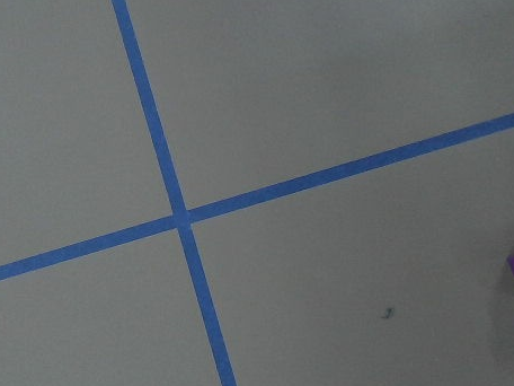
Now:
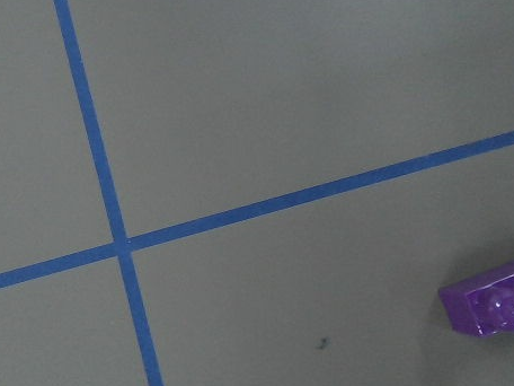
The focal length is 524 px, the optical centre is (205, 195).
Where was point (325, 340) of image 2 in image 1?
[390, 309]
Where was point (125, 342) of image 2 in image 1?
[188, 313]
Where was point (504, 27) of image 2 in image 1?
out of view
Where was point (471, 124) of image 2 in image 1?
out of view
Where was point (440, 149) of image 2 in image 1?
[507, 112]
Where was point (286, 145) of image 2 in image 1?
[345, 112]
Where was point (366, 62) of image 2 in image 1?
[427, 25]
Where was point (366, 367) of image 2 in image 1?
[434, 337]
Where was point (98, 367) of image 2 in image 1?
[162, 338]
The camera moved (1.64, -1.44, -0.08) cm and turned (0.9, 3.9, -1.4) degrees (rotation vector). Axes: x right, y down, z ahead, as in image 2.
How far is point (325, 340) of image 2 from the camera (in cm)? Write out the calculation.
In image 1: (390, 309)
Lens distortion: small
Corrected for the turn = (390, 309) rotated by (-0.9, -3.9, 1.4) degrees = (348, 319)
Disparity in x = 348 - 325 = 23 px
Pixels from centre = 348 - 205 = 143 px
Depth = (focal length * move right - pixels from centre * move ahead) / disparity = (524 * 1.64 - 143 * (-0.08)) / 23 = (859.36 - (-11.44)) / 23 = 870.8 / 23 = 37.9 cm
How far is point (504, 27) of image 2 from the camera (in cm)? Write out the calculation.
In image 1: out of view, so can't triangulate
Depth: about 40.4 cm
